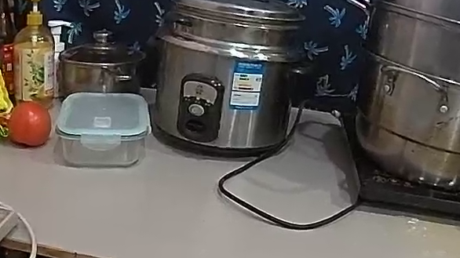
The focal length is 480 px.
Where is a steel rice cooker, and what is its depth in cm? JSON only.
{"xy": [231, 74], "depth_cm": 74.0}
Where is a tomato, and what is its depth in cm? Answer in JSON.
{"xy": [31, 121], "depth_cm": 74.9}
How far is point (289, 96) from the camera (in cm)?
83.9
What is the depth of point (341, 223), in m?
0.676
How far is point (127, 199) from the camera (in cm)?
66.1
